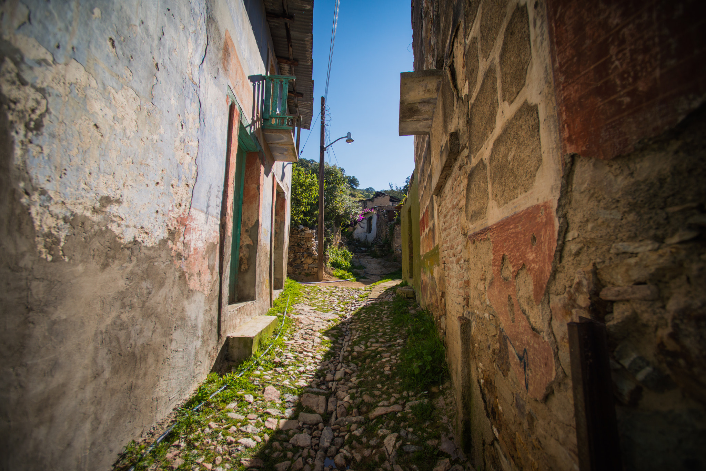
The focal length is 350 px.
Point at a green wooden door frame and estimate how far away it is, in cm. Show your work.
Position in the image: (238, 207)
Edges: (231, 303), (242, 123)
Size in pixels = √((242 − 231)² + (303 − 123)²) = 180 px
True size ≈ 228.8 cm
Distance from the camera = focal length × true size ÷ size in pixels = 350 × 228.8 ÷ 180 = 444.9 cm
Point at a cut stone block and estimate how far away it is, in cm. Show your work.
Position in the image: (249, 337)
Edges: (228, 357), (275, 316)
Size in pixels = √((275 − 228)² + (357 − 316)²) = 62 px
True size ≈ 63.8 cm
Distance from the camera = focal length × true size ÷ size in pixels = 350 × 63.8 ÷ 62 = 360.2 cm
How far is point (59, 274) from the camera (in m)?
1.872
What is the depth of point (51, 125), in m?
1.831
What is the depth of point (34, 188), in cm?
178.0
